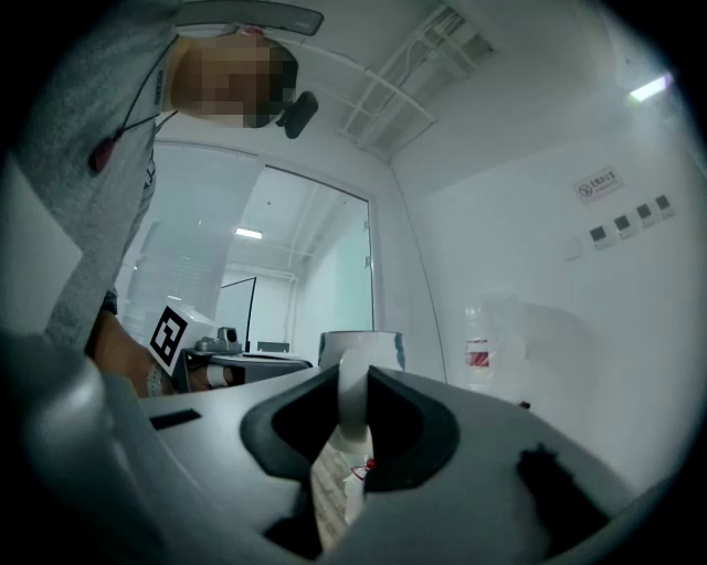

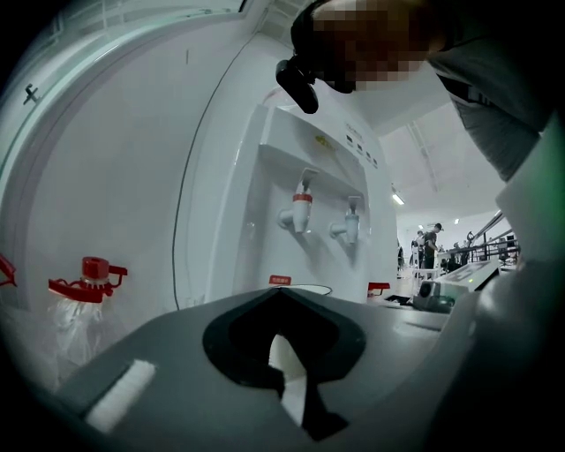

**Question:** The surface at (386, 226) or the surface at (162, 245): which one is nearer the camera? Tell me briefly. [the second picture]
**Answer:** That's the surface at (162, 245).

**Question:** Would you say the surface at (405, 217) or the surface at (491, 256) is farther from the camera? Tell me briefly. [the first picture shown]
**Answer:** That's the surface at (405, 217).

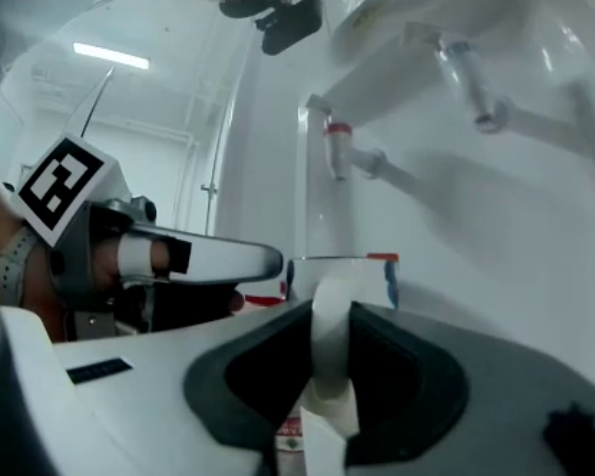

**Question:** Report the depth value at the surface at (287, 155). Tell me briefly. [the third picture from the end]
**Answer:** Depth: 1.12 meters.

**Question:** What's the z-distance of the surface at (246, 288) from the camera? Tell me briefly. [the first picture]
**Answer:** 1.45 meters, roughly.

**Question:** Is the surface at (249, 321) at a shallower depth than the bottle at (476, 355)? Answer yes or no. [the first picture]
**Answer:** no

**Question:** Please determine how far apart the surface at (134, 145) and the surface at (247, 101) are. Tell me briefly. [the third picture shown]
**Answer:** They're about 4.43 meters apart.

